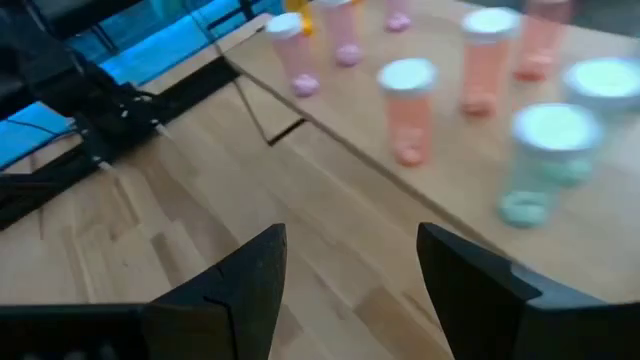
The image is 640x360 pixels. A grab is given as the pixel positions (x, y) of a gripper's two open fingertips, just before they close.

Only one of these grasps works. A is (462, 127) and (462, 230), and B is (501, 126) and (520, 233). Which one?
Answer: B

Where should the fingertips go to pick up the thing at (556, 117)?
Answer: [[480, 157], [609, 195]]

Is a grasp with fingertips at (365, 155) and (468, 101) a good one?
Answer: Yes

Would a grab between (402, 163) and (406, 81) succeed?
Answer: Yes

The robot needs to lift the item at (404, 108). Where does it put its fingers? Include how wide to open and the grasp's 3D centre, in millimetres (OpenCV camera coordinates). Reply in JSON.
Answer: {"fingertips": [[367, 121], [451, 113]], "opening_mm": 48, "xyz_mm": [48, -36, 189]}

